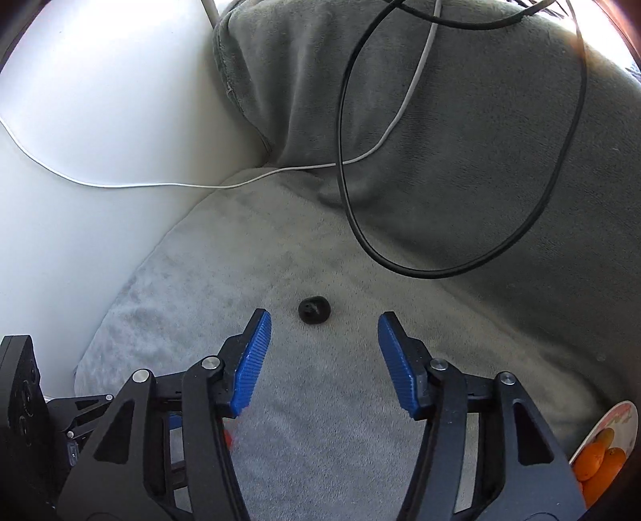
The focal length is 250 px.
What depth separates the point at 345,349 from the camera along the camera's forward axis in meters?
0.168

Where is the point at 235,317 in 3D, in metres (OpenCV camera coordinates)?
(-0.073, 0.055, 0.195)

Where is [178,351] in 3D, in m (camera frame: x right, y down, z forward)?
(-0.132, 0.091, 0.187)

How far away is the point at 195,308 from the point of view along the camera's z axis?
20.6 cm

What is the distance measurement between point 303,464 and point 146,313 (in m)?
0.213

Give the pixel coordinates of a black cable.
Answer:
(341,170)

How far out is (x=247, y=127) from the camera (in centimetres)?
27.6

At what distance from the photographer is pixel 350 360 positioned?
0.163 meters

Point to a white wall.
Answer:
(80, 160)

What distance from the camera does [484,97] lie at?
3.22 inches

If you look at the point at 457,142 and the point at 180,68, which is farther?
the point at 180,68

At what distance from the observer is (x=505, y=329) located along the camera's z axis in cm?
15.2

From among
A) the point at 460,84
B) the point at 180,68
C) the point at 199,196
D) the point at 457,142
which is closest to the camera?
the point at 460,84

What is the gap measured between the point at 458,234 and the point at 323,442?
181mm

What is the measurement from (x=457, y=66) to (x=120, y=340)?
14.52 inches

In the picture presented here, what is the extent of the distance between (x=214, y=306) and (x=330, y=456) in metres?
0.158

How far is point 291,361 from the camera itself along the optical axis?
170 mm

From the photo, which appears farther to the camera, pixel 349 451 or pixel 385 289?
pixel 385 289

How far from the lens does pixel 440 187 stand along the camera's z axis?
0.502 ft
